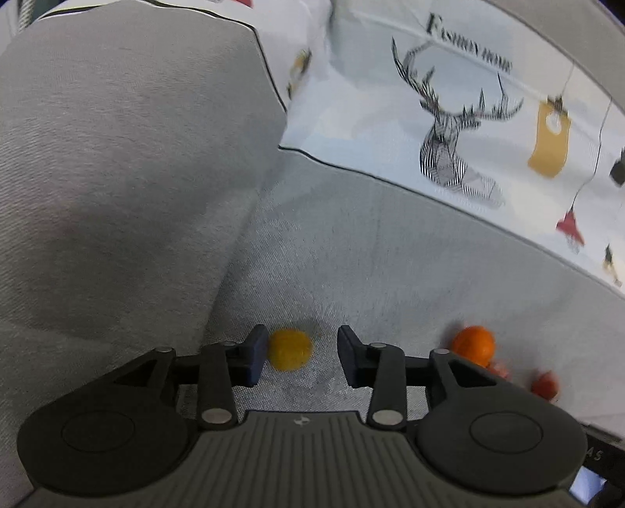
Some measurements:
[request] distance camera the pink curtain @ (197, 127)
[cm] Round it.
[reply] no pink curtain in this image
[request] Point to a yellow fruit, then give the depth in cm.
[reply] (290, 349), 18cm
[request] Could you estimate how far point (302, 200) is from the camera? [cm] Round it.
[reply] 26cm
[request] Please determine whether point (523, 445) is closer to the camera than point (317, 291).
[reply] yes
